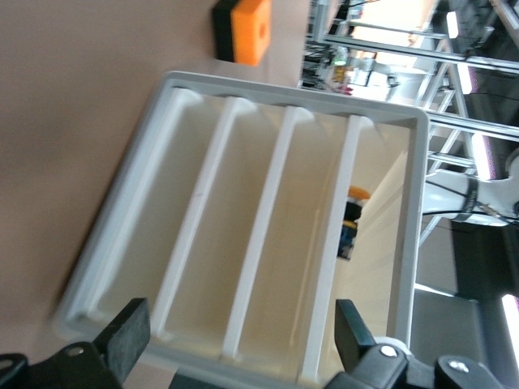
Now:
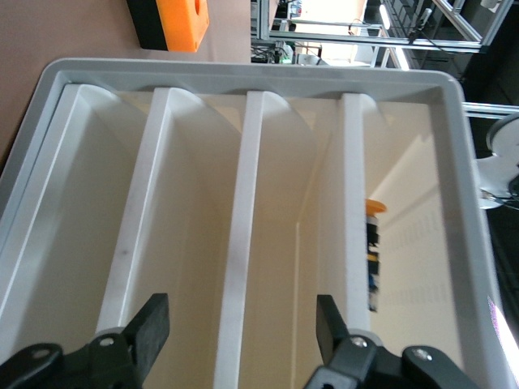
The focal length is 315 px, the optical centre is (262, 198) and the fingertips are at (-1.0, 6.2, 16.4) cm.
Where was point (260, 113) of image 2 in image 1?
[293, 122]
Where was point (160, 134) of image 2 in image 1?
[225, 130]
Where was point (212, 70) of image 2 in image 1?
[266, 90]
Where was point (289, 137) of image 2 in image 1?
[313, 139]
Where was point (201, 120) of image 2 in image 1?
[254, 120]
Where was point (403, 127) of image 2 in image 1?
[395, 142]
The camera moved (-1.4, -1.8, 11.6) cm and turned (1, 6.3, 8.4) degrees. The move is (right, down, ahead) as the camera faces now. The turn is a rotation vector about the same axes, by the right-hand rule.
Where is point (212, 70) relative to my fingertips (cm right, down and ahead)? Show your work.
Match in image 1: (266, 90)
Lens distortion: small
Without the rotation = (266, 90) rotated by (-1, -6.3, -8.4) degrees = (216, 98)
Parallax in y = 98 - 70 = 28 px
Pixels from centre = 98 - 198 = -100 px
Depth = (focal length * move down - pixels from centre * move ahead) / parallax = (315 * (-1.8) - (-100) * 11.6) / 28 = (-567 - (-1160)) / 28 = 593 / 28 = 21.2 cm
Right of the camera = (x - centre x) * depth / focal length = (212 - 262) * 21.2 / 315 = -3.4 cm
Down from the camera = (y - centre y) * depth / focal length = (70 - 198) * 21.2 / 315 = -8.6 cm
Offset = (right, down, depth) - fingertips = (-3.4, -8.6, 21.2) - (-1.0, 6.2, 16.4) = (-2.4, -14.8, 4.8) cm
Between the fingers? no
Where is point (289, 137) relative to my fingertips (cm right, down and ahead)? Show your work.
Match in image 1: (313, 139)
Lens distortion: small
Without the rotation = (313, 139) rotated by (-1, -6.3, -8.4) degrees = (269, 141)
Parallax in x = 269 - 289 = -20 px
Pixels from centre = 269 - 262 = 7 px
Depth = (focal length * move right - pixels from centre * move ahead) / parallax = (315 * (-1.4) - 7 * 11.6) / (-20) = (-441 - 81.2) / (-20) = -522.2 / (-20) = 26.1 cm
Right of the camera = (x - centre x) * depth / focal length = (289 - 262) * 26.1 / 315 = 2.2 cm
Down from the camera = (y - centre y) * depth / focal length = (137 - 198) * 26.1 / 315 = -5.1 cm
Offset = (right, down, depth) - fingertips = (2.2, -5.1, 26.1) - (-1.0, 6.2, 16.4) = (3.2, -11.3, 9.7) cm
Between the fingers? no
